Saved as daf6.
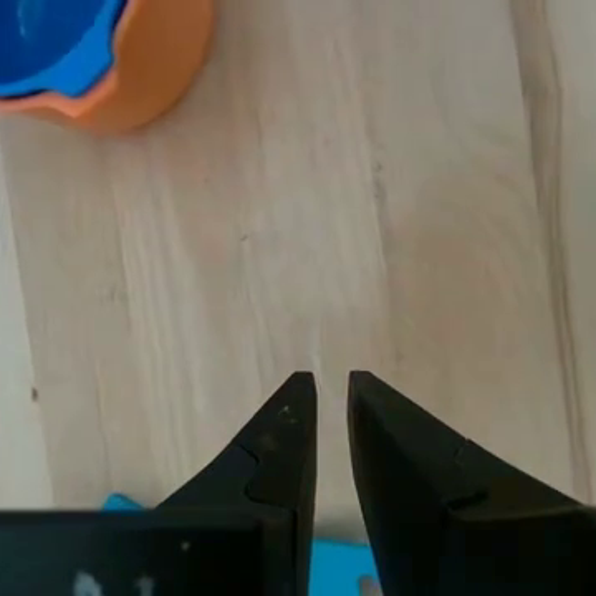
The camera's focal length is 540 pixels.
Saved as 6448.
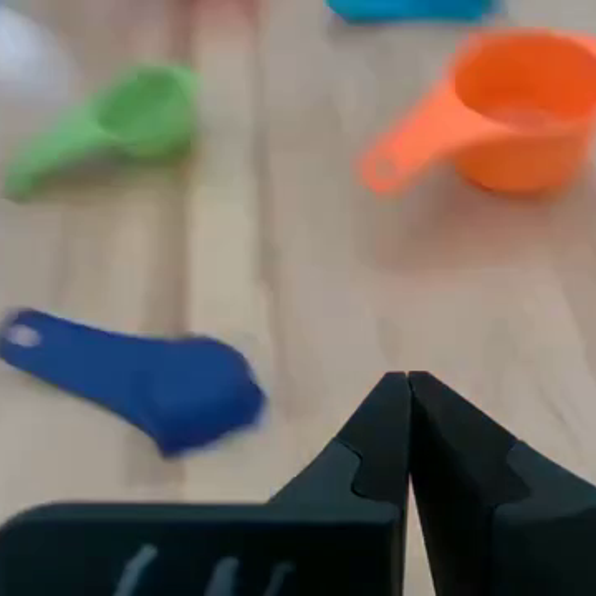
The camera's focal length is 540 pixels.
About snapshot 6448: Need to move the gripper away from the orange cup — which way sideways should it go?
Left.
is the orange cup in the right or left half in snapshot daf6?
Left.
